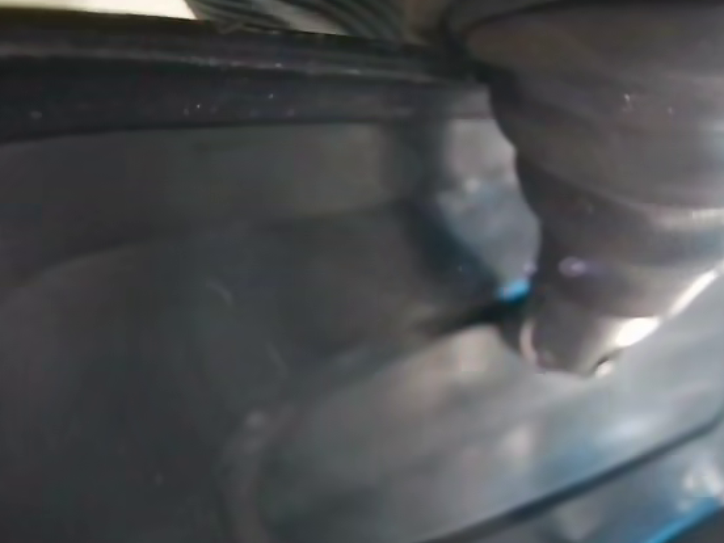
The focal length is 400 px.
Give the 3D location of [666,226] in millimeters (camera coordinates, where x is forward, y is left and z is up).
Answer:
(55, -44, 7)

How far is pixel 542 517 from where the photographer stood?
0.357 feet

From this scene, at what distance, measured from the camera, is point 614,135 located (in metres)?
0.052

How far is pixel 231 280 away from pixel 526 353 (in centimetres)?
6.9

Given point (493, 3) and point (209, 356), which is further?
point (209, 356)

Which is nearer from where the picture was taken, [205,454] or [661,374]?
[205,454]

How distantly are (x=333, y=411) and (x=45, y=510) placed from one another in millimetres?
50

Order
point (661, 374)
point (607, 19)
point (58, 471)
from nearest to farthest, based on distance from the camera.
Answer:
1. point (607, 19)
2. point (58, 471)
3. point (661, 374)

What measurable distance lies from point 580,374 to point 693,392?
78 mm

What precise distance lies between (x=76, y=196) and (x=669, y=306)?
9.9 cm

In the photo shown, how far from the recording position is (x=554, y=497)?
0.362 ft

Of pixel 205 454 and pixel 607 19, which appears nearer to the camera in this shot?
pixel 607 19

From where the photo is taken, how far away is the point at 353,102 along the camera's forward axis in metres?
0.069

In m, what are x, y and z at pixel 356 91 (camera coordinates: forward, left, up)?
(0.067, 0.001, 0.030)

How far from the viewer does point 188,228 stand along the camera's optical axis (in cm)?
7.2

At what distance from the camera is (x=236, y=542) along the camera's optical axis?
0.269ft

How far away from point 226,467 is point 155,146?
0.061m

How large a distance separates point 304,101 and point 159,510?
0.078m

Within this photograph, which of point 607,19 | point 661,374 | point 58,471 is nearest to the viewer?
point 607,19

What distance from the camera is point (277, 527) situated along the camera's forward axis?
8.6 cm

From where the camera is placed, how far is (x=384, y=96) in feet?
0.227

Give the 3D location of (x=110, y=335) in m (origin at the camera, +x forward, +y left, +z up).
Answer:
(0.070, 0.042, -0.011)

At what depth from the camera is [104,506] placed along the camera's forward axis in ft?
0.236
